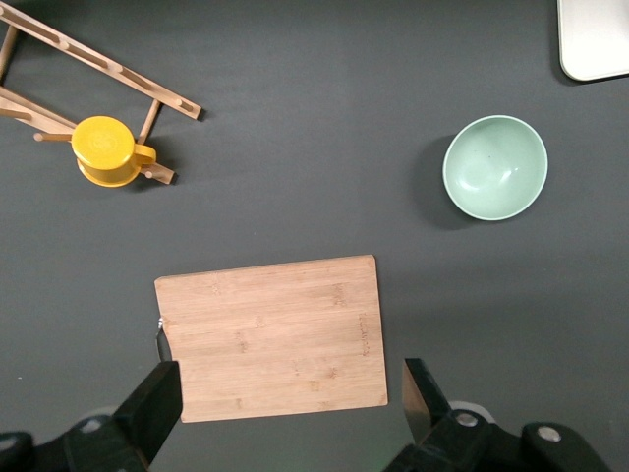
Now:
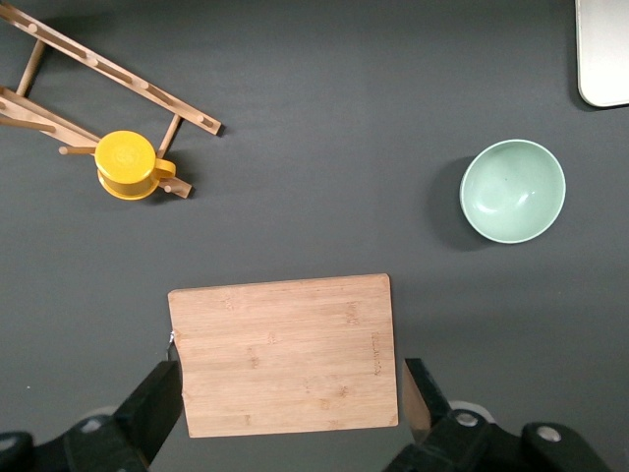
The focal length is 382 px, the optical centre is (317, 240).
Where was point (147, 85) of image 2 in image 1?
[122, 68]
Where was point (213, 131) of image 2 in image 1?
[193, 115]
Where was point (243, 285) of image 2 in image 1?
[229, 270]
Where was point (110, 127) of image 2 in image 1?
[88, 114]
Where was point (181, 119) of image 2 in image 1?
[160, 104]
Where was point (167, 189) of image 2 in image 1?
[148, 175]
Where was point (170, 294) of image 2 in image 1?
[157, 281]
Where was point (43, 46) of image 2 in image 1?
[16, 32]
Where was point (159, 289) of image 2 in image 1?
[146, 277]
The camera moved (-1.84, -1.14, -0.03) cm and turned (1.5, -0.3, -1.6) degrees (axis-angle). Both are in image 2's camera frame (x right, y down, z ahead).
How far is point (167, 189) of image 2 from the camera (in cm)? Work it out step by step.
Match in image 1: (148, 175)
Lens distortion: small
Corrected for the turn = (148, 175) rotated by (-1.5, 0.3, 1.6) degrees = (153, 181)
Shift in x = 153 - 167 = -14 px
Pixels from centre = 153 - 317 = -164 px
Depth = (focal length * move right - pixels from centre * move ahead) / shift = (382 * (-1.84) - (-164) * (-0.03)) / (-14) = (-702.88 - 4.92) / (-14) = -707.8 / (-14) = 50.6 cm
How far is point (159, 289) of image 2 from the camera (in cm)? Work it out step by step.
Match in image 1: (146, 277)
Lens distortion: small
Corrected for the turn = (146, 277) rotated by (-1.5, 0.3, 1.6) degrees = (147, 282)
Shift in x = 147 - 159 = -12 px
Pixels from centre = 147 - 317 = -170 px
Depth = (focal length * move right - pixels from centre * move ahead) / shift = (382 * (-1.84) - (-170) * (-0.03)) / (-12) = (-702.88 - 5.1) / (-12) = -707.98 / (-12) = 59.0 cm
